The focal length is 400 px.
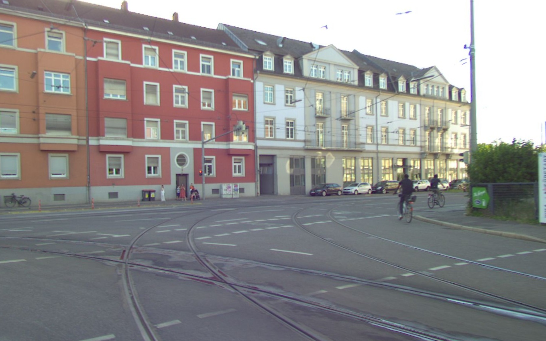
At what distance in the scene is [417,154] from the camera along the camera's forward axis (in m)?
62.6

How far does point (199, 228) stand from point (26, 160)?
81.7 feet

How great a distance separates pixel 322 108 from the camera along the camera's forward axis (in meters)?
51.0

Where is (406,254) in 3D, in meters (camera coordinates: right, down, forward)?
(2.44, 1.52, 7.74)

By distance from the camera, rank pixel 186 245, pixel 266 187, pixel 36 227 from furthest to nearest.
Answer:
1. pixel 266 187
2. pixel 36 227
3. pixel 186 245

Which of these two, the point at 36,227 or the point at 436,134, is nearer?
the point at 36,227

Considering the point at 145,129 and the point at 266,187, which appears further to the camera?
the point at 266,187

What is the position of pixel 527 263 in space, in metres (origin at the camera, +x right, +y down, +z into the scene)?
(4.03, 1.46, 6.92)

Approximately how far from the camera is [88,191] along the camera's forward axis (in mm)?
32848

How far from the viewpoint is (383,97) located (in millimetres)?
58143

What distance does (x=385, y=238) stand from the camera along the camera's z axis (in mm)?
9730

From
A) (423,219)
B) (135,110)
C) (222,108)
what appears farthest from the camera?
(222,108)

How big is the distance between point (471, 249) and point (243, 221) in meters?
7.56

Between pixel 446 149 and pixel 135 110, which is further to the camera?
pixel 446 149

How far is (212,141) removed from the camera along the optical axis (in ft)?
134

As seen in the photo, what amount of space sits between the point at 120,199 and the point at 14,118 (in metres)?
10.6

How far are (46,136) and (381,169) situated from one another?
139 ft

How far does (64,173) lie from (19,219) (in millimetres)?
15499

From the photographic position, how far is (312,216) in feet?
52.2

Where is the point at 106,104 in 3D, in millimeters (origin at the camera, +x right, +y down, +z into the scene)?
(-14478, -5608, 33552)

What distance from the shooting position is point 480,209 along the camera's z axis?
1604 centimetres

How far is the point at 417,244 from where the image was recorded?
9.03m

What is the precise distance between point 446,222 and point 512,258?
6.65 metres
